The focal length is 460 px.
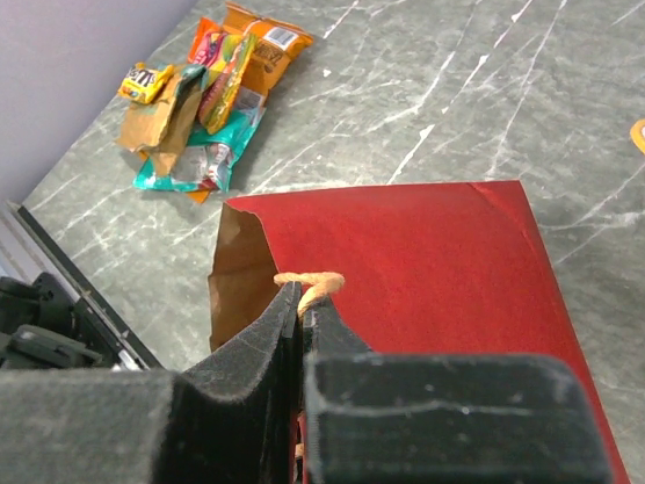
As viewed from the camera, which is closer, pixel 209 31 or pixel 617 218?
pixel 617 218

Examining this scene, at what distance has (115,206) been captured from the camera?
0.670 meters

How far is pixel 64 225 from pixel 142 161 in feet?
0.508

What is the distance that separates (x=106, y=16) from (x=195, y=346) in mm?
547

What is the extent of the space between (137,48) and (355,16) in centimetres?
38.9

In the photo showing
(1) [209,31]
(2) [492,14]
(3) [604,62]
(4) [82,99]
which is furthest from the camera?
(4) [82,99]

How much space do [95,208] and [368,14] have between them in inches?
19.39

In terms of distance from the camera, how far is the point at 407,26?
61.6cm

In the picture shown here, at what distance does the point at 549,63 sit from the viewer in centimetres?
52.9

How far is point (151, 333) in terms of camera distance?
1.881 ft

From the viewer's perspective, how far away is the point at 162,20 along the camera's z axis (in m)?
0.786

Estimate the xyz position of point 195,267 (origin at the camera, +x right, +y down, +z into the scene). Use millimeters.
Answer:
(-163, 33, 586)

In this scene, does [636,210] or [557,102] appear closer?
[636,210]

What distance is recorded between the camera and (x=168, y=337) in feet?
1.846

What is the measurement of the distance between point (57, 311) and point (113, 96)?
40.4 cm

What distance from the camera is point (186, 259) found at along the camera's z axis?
0.595 meters

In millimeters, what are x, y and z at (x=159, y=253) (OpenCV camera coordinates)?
(-219, 16, 613)

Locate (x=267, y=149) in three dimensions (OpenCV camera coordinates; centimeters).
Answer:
(-7.5, -12.6, 61.7)

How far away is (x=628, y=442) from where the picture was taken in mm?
383

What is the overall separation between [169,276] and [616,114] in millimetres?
558

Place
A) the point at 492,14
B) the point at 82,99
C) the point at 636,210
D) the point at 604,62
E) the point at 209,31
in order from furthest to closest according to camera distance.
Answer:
1. the point at 82,99
2. the point at 209,31
3. the point at 492,14
4. the point at 604,62
5. the point at 636,210

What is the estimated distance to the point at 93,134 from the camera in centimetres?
74.6

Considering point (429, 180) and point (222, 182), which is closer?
point (429, 180)
